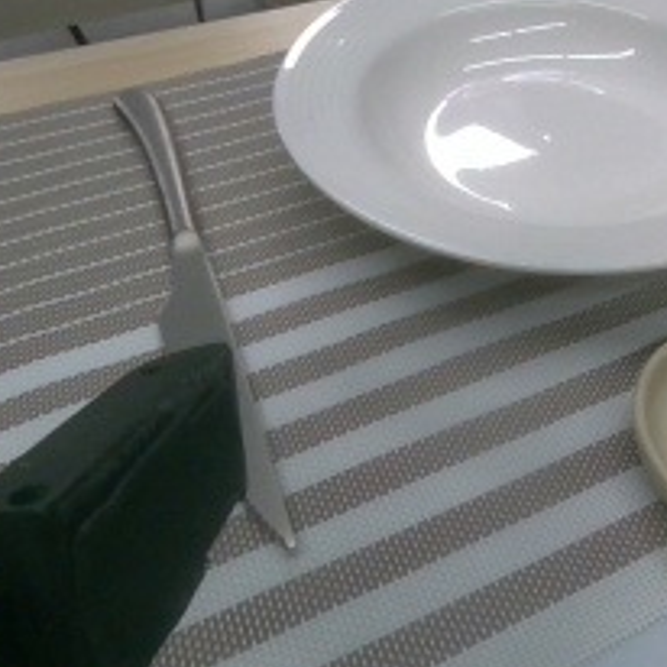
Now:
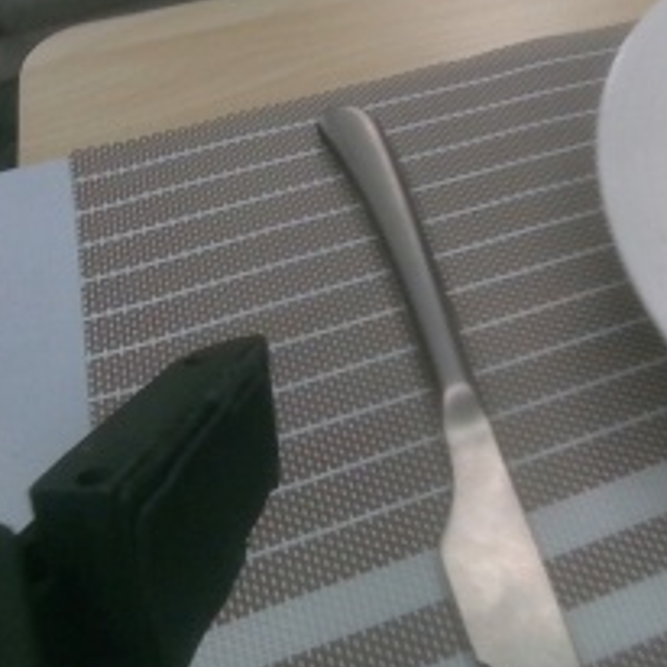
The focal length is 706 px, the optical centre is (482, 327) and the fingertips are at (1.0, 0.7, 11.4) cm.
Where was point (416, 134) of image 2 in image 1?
[183, 108]
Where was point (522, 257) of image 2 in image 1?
[247, 169]
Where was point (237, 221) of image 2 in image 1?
[48, 161]
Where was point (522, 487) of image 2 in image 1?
[225, 286]
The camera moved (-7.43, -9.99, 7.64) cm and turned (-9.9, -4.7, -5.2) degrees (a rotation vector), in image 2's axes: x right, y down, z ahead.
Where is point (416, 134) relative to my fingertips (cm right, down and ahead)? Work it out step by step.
In image 1: (183, 108)
Lens distortion: small
Corrected for the turn = (183, 108) rotated by (9.9, 4.7, 5.2) degrees = (257, -51)
Disparity in y = -51 - 134 = -185 px
Pixels from centre = -51 - 327 = -378 px
Depth = (focal length × move down - pixels from centre × move ahead) / disparity = (706 × (-9.99) - (-378) × 7.64) / (-185) = (-7052.94 - (-2887.92)) / (-185) = -4165.02 / (-185) = 22.5 cm
Right of the camera = (x - centre x) × depth / focal length = (416 - 482) × 22.5 / 706 = -2.1 cm
Down from the camera = (y - centre y) × depth / focal length = (134 - 327) × 22.5 / 706 = -6.2 cm
From the fingertips = (right, down, depth) - fingertips = (-2.1, -6.2, 22.5) - (1.0, 0.7, 11.4) = (-3.1, -6.9, 11.1) cm
Between the fingers? no
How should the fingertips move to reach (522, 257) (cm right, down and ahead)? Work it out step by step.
In image 1: (247, 169)
Lens distortion: small
Corrected for the turn = (247, 169) rotated by (9.9, 4.7, 5.2) degrees = (320, 21)
Disparity in y = 21 - 257 = -236 px
Pixels from centre = 21 - 327 = -306 px
Depth = (focal length × move down - pixels from centre × move ahead) / disparity = (706 × (-9.99) - (-306) × 7.64) / (-236) = (-7052.94 - (-2337.84)) / (-236) = -4715.1 / (-236) = 20.0 cm
Right of the camera = (x - centre x) × depth / focal length = (522 - 482) × 20.0 / 706 = 1.1 cm
Down from the camera = (y - centre y) × depth / focal length = (257 - 327) × 20.0 / 706 = -2.0 cm
From the fingertips = (right, down, depth) - fingertips = (1.1, -2.0, 20.0) - (1.0, 0.7, 11.4) = (0.1, -2.7, 8.6) cm
Between the fingers? no
